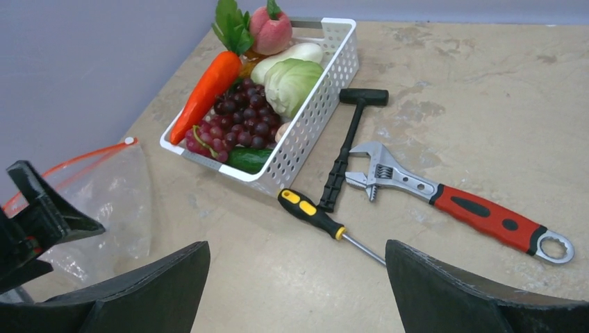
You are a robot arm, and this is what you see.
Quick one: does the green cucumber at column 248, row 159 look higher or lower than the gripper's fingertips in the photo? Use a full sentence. In the photo, the green cucumber at column 248, row 159 appears higher than the gripper's fingertips.
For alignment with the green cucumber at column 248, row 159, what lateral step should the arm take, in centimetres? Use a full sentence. In the left-right direction, the green cucumber at column 248, row 159 is displaced from the claw by 7 cm to the left.
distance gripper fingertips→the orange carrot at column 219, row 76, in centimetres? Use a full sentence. Distance from the claw tips to the orange carrot at column 219, row 76 is estimated at 38 cm.
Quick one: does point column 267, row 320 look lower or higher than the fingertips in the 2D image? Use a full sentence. Point column 267, row 320 is lower in the 2D image.
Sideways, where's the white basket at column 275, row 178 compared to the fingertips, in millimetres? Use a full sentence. In the left-right direction, the white basket at column 275, row 178 is displaced from the claw by 27 mm to the left.
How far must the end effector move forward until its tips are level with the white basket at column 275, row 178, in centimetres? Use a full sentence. The forward distance from the fingertips along the tool axis to the white basket at column 275, row 178 is 20 cm.
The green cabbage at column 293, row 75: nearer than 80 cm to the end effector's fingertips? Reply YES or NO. YES
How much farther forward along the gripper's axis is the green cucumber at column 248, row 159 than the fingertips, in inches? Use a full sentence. Counting only the direction the gripper points, the green cucumber at column 248, row 159 is ahead of the jaw tips by 10 in.
